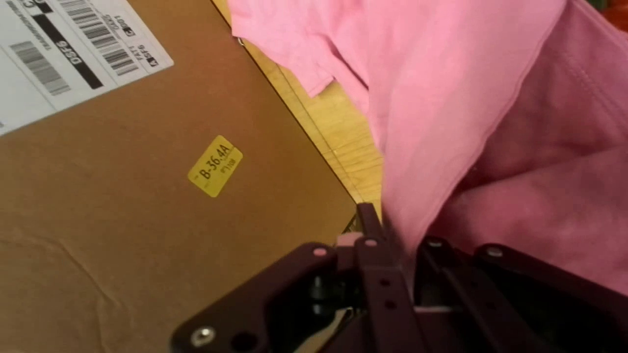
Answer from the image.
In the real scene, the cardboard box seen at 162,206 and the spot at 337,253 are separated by 15.3cm, point to point.
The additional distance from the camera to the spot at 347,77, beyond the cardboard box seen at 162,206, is 4.8cm.
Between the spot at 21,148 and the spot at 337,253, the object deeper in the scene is the spot at 21,148.
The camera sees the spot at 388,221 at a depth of 16.4cm.
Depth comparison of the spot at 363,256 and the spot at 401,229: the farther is the spot at 401,229.
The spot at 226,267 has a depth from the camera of 25.3cm.
